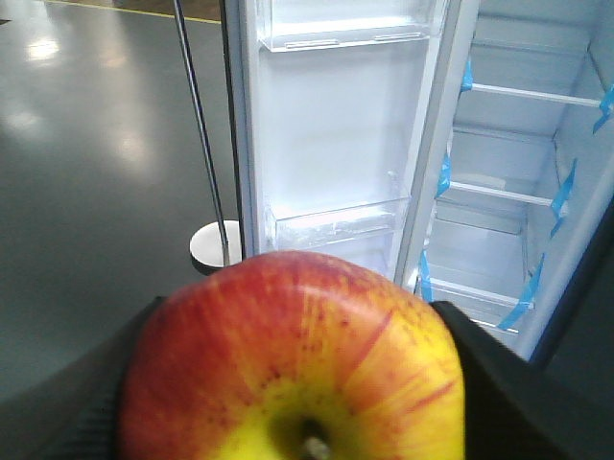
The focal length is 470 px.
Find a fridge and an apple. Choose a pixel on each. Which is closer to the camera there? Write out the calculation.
Fridge: at (423, 141), depth ~ 89.9 cm
Apple: at (295, 355), depth ~ 8.4 cm
Comparison: 8.4 < 89.9
Answer: apple
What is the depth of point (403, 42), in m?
0.769
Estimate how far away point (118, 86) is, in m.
3.173
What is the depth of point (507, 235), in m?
1.499
